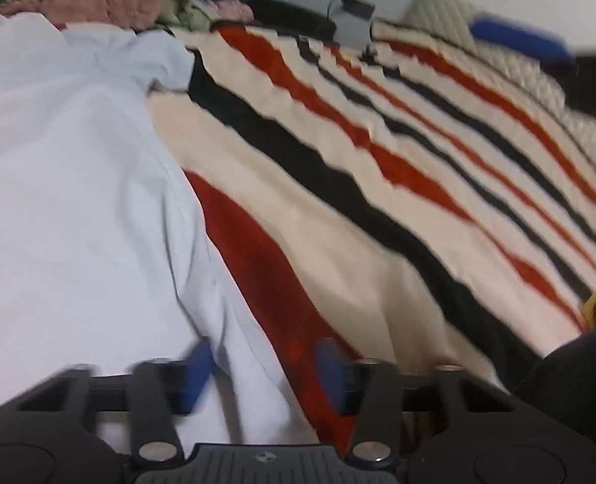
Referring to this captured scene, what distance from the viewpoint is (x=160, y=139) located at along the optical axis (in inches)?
12.69

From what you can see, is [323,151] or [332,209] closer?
[332,209]

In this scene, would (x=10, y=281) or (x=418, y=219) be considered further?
(x=418, y=219)

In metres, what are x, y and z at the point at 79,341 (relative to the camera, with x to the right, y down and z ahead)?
(-0.102, 0.046, 0.144)

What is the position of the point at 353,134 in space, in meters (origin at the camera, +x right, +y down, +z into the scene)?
(0.087, -0.164, 0.540)

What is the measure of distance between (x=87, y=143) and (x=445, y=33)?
1402 mm

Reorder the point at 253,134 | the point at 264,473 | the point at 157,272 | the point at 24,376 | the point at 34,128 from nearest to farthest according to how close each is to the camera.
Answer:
the point at 264,473 < the point at 24,376 < the point at 157,272 < the point at 34,128 < the point at 253,134

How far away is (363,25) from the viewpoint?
4.922 feet

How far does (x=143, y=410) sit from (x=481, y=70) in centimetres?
140.1

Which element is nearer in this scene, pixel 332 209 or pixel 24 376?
pixel 24 376

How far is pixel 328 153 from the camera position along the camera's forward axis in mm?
437

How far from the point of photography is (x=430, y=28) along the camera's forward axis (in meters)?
1.205

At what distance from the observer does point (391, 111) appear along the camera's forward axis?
30.55 inches

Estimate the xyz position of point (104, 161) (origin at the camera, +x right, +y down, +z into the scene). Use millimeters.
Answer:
(-142, -62, 240)

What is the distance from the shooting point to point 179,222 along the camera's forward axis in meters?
0.219

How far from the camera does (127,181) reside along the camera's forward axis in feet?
0.775

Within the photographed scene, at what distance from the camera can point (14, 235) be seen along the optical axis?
159 mm

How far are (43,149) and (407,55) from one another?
4.096ft

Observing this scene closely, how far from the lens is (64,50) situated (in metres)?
0.367

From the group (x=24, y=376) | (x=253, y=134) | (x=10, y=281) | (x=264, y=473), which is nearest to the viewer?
(x=264, y=473)

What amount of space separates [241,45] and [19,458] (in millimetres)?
733

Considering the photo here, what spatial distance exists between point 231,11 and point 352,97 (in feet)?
3.418

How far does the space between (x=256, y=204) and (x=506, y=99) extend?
1147mm
